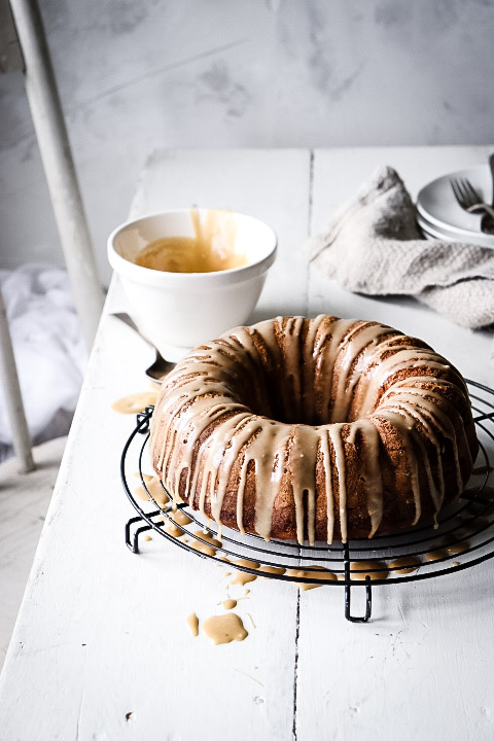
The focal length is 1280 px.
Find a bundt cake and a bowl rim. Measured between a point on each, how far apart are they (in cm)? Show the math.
Bundt cake: at (314, 430), depth ≈ 89.1 cm
Bowl rim: at (189, 278), depth ≈ 110.1 cm
Offset in the image plane ≈ 15.5 cm
Depth offset = 110.1 - 89.1 = 21.0 cm
Straight-line distance = √(offset in the image plane² + depth offset²) = √(15.5² + 21.0²) = 26.1 cm
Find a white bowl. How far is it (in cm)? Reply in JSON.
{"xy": [190, 293], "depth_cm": 111.1}
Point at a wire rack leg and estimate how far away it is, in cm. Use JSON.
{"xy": [349, 592], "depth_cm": 86.2}
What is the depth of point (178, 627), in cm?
87.2
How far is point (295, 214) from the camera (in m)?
1.491
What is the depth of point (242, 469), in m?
0.885
